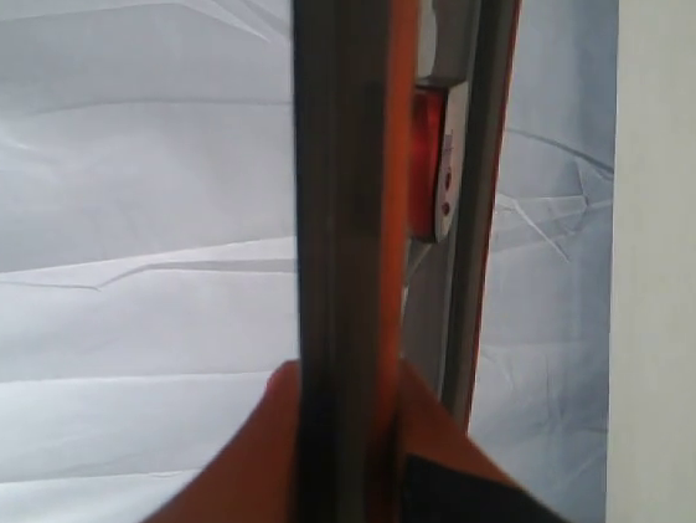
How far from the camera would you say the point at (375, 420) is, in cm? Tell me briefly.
From the lens, the point at (375, 420) is about 8.3 cm away.

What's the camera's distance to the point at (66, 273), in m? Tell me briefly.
The point at (66, 273) sits 0.640 m from the camera.

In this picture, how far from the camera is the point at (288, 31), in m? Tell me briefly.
From the lens, the point at (288, 31) is about 0.593 m away.

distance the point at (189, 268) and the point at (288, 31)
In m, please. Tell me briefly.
Straight-line distance, the point at (189, 268) to the point at (288, 31): 0.262 m.

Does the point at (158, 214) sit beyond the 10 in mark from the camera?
Yes.

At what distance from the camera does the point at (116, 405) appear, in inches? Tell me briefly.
The camera sees the point at (116, 405) at a depth of 26.6 in.

